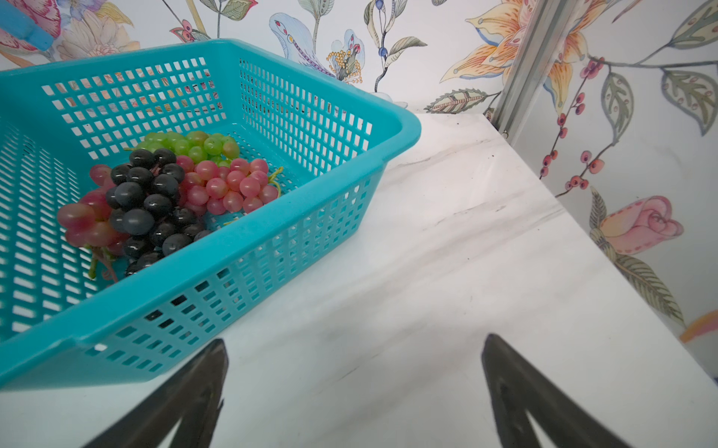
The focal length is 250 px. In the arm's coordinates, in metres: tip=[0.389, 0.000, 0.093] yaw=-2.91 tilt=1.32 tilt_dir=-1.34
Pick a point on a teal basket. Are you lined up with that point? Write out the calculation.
Teal basket: pixel (404, 128)
Going straight down, the gripper lands at: (350, 417)
Error right in the image ~ 0.036 m
Error up in the image ~ 0.134 m
Image right, in the arm's axes = (cos(yaw), sin(yaw)) = (cos(-2.91), sin(-2.91)) = (-0.973, -0.230)
Image up, in the arm's axes = (-sin(yaw), cos(yaw)) = (0.230, -0.973)
Move = error right * image right + error up * image up = 0.036 * (-0.973, -0.230) + 0.134 * (0.230, -0.973) = (-0.004, -0.139) m
New position = tip + move = (0.389, 0.000) + (-0.004, -0.139) = (0.385, -0.139) m
Length of the move = sqrt((-0.004)**2 + (-0.139)**2) = 0.139 m
Lined up (within 0.02 m)? 0.139 >= 0.02, so no
